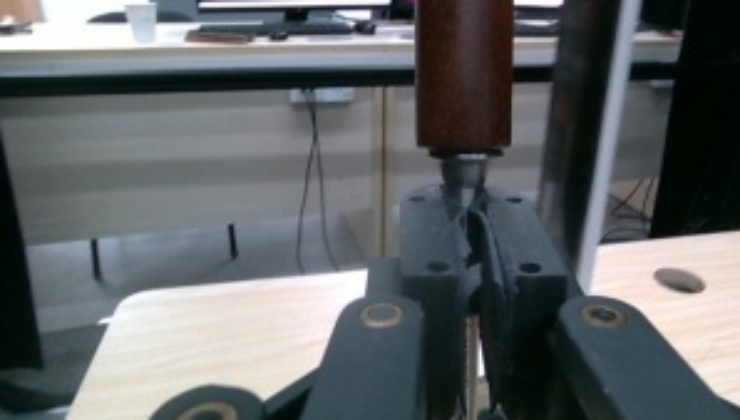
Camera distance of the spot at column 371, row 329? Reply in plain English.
Seen from the camera, the spot at column 371, row 329 lies at a depth of 0.071 m.
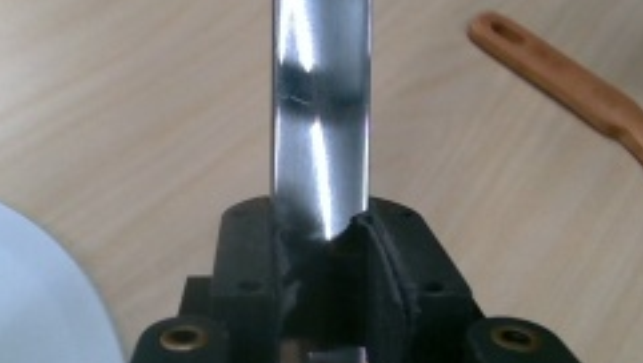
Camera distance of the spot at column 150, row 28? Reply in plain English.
Seen from the camera, the spot at column 150, row 28 lies at a depth of 0.278 m.
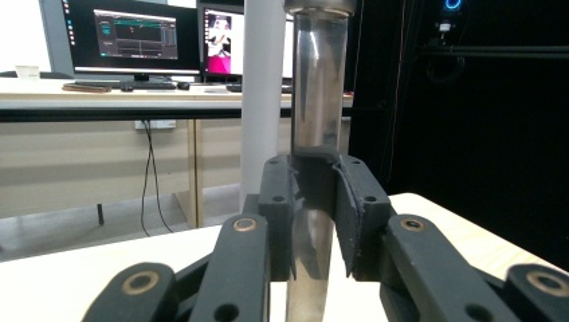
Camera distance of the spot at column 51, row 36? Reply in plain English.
Seen from the camera, the spot at column 51, row 36 lies at a depth of 3.169 m.
